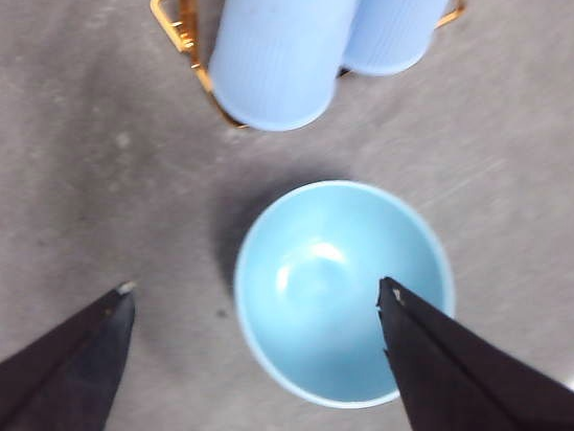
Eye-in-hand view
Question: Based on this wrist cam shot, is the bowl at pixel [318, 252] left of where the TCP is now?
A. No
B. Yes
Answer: A.

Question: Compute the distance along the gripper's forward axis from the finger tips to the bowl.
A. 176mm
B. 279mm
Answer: A.

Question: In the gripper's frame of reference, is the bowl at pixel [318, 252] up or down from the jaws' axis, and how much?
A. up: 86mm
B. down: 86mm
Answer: B.

